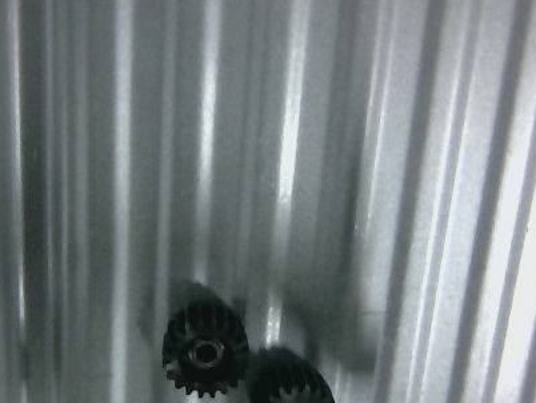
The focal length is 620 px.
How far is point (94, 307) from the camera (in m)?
0.16
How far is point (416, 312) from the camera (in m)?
0.16
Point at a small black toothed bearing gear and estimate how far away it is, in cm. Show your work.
Location: (204, 351)
Endpoints: (206, 299), (206, 392)
Span in pixels = 392 - 299 = 93 px
Physical span: about 2.3 cm
Distance from the camera = focal length * physical span / span in pixels = 620 * 2.3 / 93 = 15.3 cm
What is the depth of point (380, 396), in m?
0.17
